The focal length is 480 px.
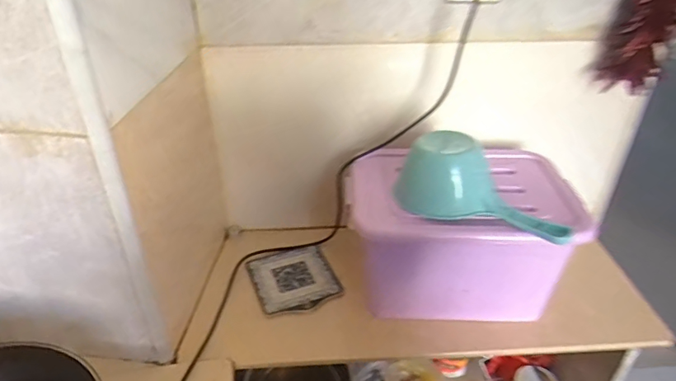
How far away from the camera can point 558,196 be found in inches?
29.85

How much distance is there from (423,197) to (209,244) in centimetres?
42.6

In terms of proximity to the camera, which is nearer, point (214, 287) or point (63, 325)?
point (63, 325)

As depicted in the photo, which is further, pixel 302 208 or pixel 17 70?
pixel 302 208

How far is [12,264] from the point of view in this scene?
2.156 ft

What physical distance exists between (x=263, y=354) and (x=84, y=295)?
275mm

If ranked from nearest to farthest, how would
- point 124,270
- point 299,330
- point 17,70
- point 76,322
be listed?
1. point 17,70
2. point 124,270
3. point 76,322
4. point 299,330

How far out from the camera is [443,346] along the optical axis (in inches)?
31.81

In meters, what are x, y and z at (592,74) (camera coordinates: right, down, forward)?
(0.461, -0.210, 0.875)

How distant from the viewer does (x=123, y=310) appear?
0.68m

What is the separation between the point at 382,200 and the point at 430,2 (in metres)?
0.34

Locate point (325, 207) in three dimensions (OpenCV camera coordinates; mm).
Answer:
(-28, 38, 1074)

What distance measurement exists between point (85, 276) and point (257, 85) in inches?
17.83

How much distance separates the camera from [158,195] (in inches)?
27.39

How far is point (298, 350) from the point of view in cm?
76.2

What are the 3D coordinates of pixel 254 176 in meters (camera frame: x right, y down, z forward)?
(-0.176, -0.030, 1.016)

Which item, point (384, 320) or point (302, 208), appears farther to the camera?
point (302, 208)

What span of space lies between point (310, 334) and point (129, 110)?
0.45 meters

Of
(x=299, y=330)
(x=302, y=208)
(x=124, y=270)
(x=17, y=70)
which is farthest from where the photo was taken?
(x=302, y=208)

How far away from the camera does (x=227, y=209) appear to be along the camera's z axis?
1.02m

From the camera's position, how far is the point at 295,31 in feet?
2.74

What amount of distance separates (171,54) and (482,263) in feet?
1.85

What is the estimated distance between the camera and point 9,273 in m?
0.67
